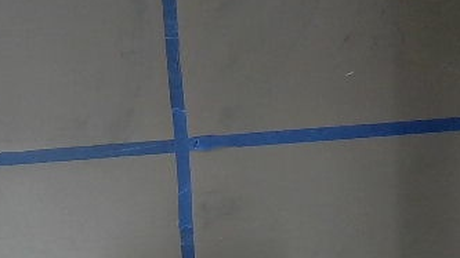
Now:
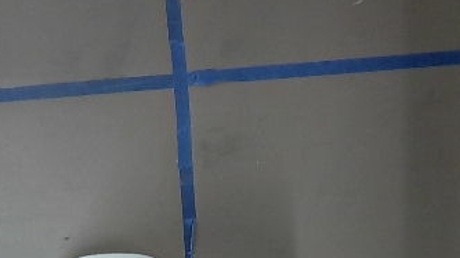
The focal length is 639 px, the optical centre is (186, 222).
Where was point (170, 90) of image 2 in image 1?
[172, 154]
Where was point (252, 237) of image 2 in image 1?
out of view
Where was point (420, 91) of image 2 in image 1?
[411, 157]
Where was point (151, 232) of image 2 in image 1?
out of view
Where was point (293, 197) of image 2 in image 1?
[290, 257]
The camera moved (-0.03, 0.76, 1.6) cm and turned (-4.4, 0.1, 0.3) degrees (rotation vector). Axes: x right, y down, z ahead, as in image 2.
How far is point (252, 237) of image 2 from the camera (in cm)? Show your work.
Same point in image 1: out of view, so can't triangulate
Estimated depth ~ 47.6 cm
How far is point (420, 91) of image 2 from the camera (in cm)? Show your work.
Same point in image 1: (411, 157)
Lens distortion: small
Without the rotation = (411, 157) rotated by (4.4, -0.1, -0.3) degrees = (412, 106)
Disparity in y = 106 - 91 = 15 px
Pixels from centre = 106 - 222 = -116 px
Depth = (focal length * move down - pixels from centre * move ahead) / disparity = (639 * 0.76 - (-116) * 1.6) / 15 = (485.64 - (-185.6)) / 15 = 671.24 / 15 = 44.7 cm
